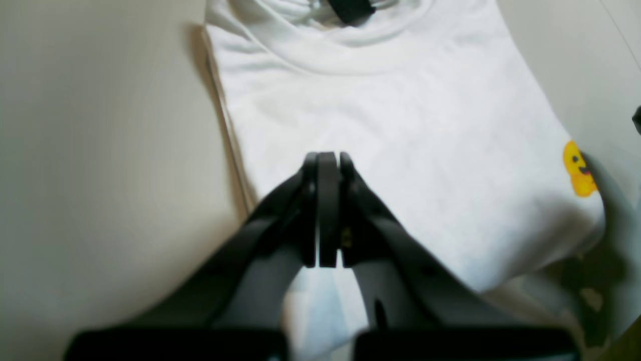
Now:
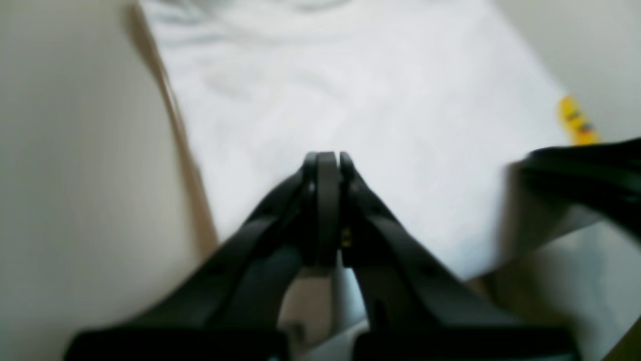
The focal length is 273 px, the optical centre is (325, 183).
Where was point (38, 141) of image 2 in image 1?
[106, 147]
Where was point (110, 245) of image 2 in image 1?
[167, 246]
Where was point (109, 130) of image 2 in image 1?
[170, 143]
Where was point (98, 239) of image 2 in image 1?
[156, 240]
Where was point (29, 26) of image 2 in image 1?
[99, 39]
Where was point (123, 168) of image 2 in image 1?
[181, 178]
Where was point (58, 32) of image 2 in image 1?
[126, 48]
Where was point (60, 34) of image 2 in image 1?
[127, 50]
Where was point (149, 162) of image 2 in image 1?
[204, 174]
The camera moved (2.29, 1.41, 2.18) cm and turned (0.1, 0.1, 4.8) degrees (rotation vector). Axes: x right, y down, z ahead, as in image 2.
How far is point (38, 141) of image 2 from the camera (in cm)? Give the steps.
Match in image 1: (106, 147)
Lens distortion: too large to triangulate
Estimated depth ~ 16.3 cm
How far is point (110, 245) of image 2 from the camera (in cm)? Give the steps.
Match in image 1: (167, 246)
Lens distortion: small
Without the rotation = (167, 246) rotated by (-0.1, -0.1, -4.8) degrees = (172, 260)
Shift in x = 172 - 110 = 62 px
Pixels from centre = 172 - 325 = -153 px
Depth = (focal length * move right - pixels from centre * move ahead) / shift = (273 * 2.29 - (-153) * 2.18) / 62 = (625.17 - (-333.54)) / 62 = 958.71 / 62 = 15.5 cm
